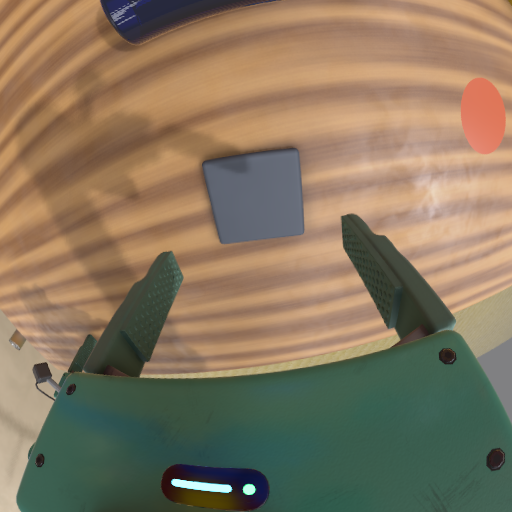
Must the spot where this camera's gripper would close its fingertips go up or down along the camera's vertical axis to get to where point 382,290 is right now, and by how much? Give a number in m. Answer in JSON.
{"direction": "down", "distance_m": 0.018}

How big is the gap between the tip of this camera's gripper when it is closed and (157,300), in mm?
65

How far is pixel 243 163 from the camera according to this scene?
21.0 cm

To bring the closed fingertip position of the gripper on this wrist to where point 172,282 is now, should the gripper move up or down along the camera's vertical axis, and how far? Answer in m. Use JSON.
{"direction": "down", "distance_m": 0.020}

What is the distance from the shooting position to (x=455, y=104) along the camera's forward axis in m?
0.166

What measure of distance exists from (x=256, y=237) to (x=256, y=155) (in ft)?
0.278

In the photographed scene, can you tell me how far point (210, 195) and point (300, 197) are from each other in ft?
0.286

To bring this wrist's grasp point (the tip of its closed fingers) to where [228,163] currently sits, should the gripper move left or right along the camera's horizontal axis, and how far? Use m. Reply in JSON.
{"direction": "left", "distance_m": 0.026}

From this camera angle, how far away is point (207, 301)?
1.038 feet

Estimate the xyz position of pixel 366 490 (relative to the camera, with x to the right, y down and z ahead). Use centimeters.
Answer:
(1.6, 3.5, 2.1)

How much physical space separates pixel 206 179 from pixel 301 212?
0.098 meters

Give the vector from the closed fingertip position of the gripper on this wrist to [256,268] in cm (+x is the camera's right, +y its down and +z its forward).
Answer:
(0.0, 1.9, 14.0)

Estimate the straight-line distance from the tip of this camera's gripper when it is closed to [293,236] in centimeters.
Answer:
12.4

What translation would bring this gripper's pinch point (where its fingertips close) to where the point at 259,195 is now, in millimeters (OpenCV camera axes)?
(3, -53, 81)

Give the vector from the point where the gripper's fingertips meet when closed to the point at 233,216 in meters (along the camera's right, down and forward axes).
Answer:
(-0.023, -0.035, 0.093)

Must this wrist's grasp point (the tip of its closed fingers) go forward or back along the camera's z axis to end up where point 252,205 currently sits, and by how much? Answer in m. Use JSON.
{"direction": "forward", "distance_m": 0.086}

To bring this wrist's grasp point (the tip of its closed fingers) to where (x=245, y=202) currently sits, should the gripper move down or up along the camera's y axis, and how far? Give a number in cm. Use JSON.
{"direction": "up", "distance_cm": 4.7}

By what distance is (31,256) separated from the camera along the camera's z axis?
279 millimetres

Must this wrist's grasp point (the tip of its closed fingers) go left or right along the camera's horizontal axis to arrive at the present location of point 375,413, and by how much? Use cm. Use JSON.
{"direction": "right", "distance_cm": 2.0}

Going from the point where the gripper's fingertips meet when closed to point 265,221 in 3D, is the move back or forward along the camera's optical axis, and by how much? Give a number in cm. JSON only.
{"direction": "forward", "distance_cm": 9.6}
